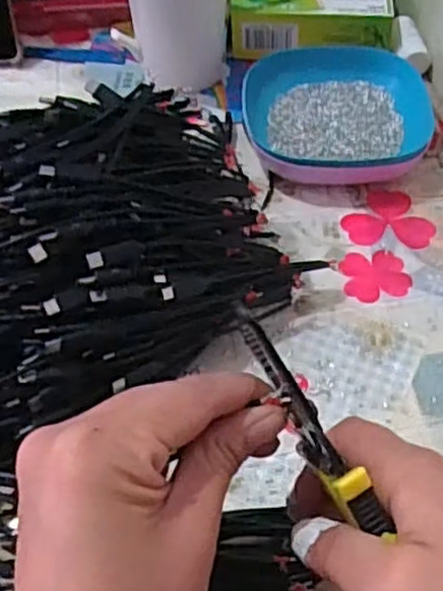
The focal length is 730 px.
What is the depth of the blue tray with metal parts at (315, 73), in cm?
55.9
